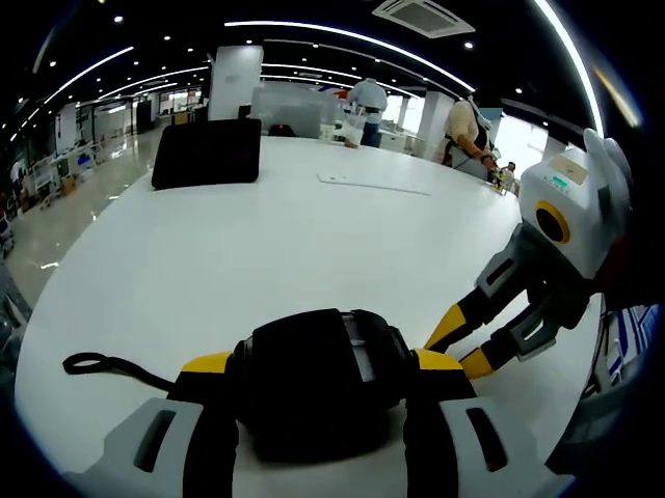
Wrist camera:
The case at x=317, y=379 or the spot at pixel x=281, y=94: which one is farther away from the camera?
the spot at pixel x=281, y=94
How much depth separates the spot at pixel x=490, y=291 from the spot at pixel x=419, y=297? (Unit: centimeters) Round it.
around 10 centimeters
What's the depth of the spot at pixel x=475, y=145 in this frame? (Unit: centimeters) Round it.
around 106 centimeters
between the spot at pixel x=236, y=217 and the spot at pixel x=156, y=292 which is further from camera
the spot at pixel x=236, y=217
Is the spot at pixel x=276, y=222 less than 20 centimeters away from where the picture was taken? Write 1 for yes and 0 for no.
0
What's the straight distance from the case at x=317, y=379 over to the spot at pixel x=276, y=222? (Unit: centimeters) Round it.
around 25 centimeters
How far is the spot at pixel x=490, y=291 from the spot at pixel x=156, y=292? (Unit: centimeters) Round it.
around 29 centimeters
